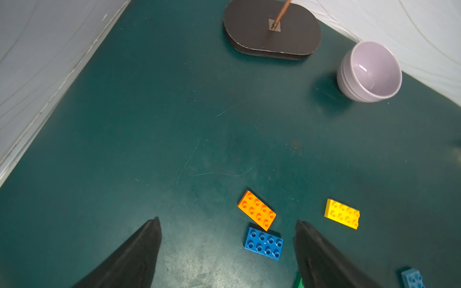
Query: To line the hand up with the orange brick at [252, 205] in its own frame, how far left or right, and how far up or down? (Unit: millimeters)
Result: Right by 41 mm, down by 138 mm.
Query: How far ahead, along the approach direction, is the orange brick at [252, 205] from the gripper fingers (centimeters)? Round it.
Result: About 15 cm.
